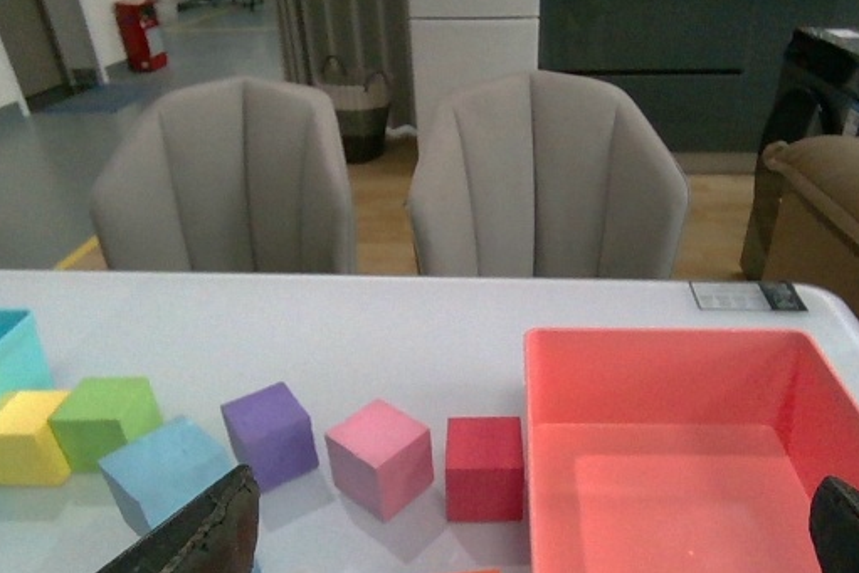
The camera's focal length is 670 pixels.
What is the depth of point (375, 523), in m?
0.546
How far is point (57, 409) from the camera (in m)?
0.572
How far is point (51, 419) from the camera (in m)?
0.561
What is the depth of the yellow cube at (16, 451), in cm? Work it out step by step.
True size ~ 8.1 cm
Endpoints: (16, 392), (16, 484)
Size in pixels = 484 - 392 = 92 px
Depth = focal length * true size / size in pixels = 670 * 8.1 / 92 = 59.0 cm
